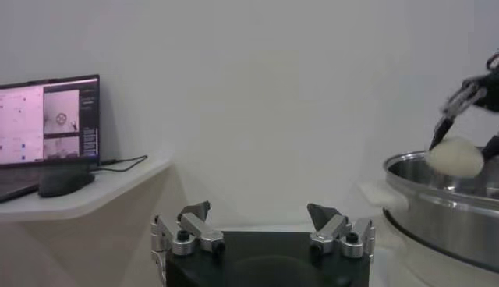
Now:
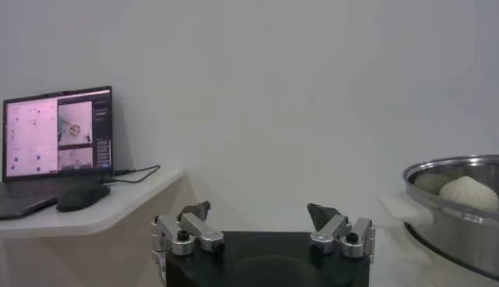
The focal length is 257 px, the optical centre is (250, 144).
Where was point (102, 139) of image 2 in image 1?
[89, 128]
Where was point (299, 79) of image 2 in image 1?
[287, 71]
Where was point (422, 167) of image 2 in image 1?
[403, 158]
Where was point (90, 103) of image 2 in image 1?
[77, 91]
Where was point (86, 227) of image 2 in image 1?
[67, 211]
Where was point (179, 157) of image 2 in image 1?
[167, 147]
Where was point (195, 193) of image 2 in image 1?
[182, 183]
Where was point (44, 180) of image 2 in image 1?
[28, 168]
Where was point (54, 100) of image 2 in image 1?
[41, 87]
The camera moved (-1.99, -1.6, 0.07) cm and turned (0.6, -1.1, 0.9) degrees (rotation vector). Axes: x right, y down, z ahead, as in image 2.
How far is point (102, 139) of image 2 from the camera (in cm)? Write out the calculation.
Same point in image 1: (89, 128)
Lens distortion: small
Without the rotation = (89, 128) rotated by (-0.6, 1.1, -0.9) degrees = (96, 133)
Parallax in x = 96 - 102 = -6 px, too small to triangulate
Estimated depth: about 70.9 cm
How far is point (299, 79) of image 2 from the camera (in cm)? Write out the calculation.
Same point in image 1: (287, 71)
Lens distortion: small
Without the rotation = (287, 71) rotated by (-0.6, 1.1, -0.9) degrees = (291, 73)
Parallax in x = 291 - 299 = -8 px, too small to triangulate
Estimated depth: about 65.9 cm
